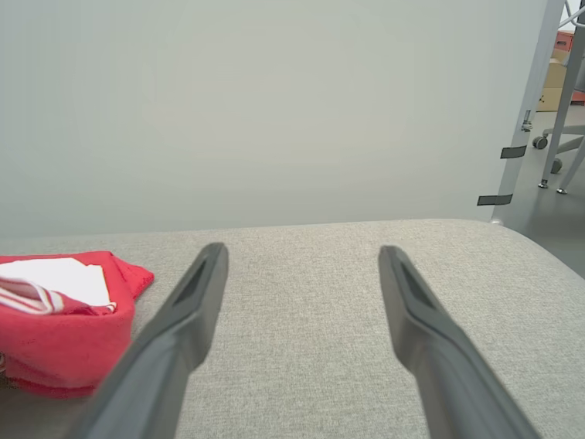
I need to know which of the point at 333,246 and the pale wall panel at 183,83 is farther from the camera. The pale wall panel at 183,83 is deeper.
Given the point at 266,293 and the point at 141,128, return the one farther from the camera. I think the point at 141,128.
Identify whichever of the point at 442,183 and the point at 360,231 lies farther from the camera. The point at 442,183.
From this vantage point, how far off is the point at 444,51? 585mm from the camera.
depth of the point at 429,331 Approximately 77mm.
